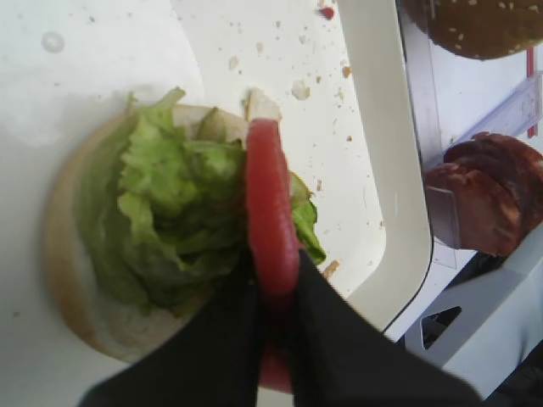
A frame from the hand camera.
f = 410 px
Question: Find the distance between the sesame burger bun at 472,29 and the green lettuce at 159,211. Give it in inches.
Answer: Straight line: 5.8 inches.

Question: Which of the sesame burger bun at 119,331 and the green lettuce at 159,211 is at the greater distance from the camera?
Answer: The sesame burger bun is farther.

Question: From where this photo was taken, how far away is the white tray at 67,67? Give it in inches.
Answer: About 4.9 inches from the camera.

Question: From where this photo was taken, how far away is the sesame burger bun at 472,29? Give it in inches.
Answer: It's 6.8 inches away.

